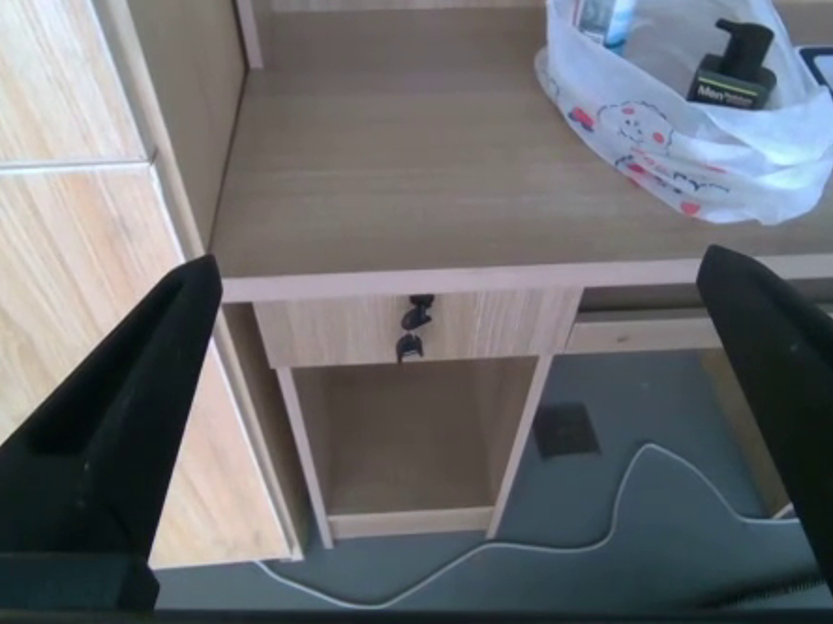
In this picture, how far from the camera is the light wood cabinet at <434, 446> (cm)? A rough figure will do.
99cm.

